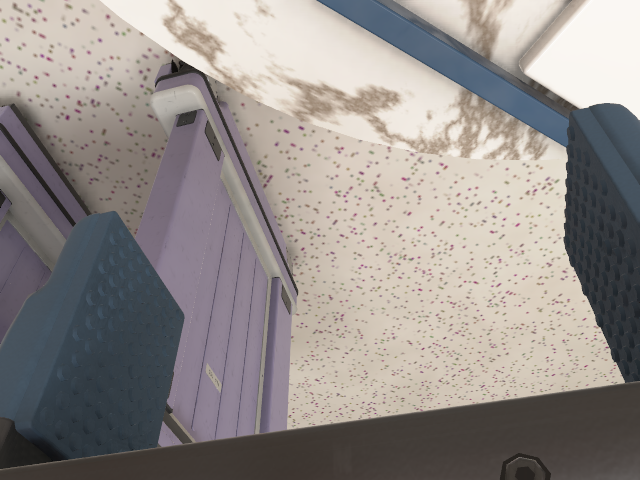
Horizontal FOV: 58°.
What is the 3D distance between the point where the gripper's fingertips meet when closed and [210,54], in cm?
38.3

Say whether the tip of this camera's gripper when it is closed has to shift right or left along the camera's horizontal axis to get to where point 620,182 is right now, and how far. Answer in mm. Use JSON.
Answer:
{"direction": "right", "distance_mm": 42}

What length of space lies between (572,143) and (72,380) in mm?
102

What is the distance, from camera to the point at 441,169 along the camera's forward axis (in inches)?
58.63

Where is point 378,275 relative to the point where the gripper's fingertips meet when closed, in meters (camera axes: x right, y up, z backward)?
(0.172, -0.111, -1.632)

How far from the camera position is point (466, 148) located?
0.534 meters

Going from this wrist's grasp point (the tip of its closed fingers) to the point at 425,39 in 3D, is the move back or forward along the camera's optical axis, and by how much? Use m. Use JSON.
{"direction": "forward", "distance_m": 0.304}

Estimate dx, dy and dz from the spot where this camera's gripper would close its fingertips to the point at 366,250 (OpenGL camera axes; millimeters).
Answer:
(130, -33, -1559)

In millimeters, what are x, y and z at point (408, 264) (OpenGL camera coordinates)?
(264, -73, -1730)

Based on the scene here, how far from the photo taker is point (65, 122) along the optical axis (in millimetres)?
1393

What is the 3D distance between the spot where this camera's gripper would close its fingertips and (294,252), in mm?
1567

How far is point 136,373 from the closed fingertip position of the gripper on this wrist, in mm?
55

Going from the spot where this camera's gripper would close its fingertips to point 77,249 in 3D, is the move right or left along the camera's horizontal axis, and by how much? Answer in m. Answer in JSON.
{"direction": "left", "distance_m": 0.056}

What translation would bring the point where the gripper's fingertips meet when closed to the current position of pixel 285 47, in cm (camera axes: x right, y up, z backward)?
(-3.4, 15.3, -33.6)

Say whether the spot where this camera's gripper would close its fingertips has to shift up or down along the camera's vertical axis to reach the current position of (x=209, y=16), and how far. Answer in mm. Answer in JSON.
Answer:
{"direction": "up", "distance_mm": 171}

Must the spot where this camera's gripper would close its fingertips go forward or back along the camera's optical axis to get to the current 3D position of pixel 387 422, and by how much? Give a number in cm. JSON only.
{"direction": "back", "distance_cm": 6.5}

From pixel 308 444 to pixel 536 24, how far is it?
465mm

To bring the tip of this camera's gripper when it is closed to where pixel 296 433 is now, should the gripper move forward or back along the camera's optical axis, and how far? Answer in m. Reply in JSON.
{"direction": "back", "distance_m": 0.063}

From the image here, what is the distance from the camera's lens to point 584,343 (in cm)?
200.0

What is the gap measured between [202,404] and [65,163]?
2.777ft
